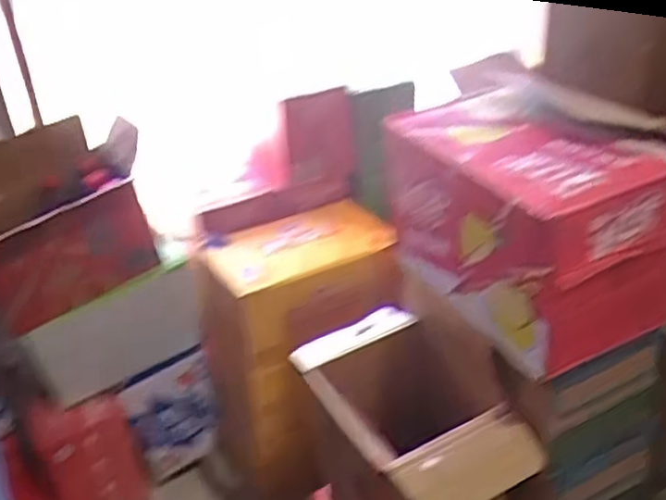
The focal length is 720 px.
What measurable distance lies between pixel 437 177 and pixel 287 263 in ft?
1.862

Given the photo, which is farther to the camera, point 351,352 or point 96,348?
point 96,348

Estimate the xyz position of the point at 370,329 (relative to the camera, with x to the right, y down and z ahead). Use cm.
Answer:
(5.7, 12.0, 109.6)

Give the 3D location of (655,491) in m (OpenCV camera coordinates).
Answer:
(0.484, 0.363, 1.108)

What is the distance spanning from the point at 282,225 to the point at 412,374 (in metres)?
0.592

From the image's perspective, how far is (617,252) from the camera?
30.56 inches

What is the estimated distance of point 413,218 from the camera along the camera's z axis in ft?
3.176

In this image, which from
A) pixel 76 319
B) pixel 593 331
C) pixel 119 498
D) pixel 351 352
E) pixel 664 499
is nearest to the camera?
pixel 593 331

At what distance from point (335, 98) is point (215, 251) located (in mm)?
403

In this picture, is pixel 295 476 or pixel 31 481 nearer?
pixel 31 481

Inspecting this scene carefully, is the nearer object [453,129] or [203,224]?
[453,129]

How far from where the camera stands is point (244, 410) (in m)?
1.653

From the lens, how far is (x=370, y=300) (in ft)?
4.971

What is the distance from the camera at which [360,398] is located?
3.516ft

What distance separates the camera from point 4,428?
1.517 meters

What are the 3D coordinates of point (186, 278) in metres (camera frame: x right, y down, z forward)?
(-0.309, 0.060, 1.509)

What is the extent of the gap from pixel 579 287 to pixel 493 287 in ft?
0.368

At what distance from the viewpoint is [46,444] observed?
1533 mm

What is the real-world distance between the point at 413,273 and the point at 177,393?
34.28 inches

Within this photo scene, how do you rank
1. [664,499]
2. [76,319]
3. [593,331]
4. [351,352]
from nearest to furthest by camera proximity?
[593,331] → [351,352] → [664,499] → [76,319]

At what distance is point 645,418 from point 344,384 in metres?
0.410

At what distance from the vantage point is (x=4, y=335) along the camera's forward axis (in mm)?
1504

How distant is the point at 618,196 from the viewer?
75.2 centimetres
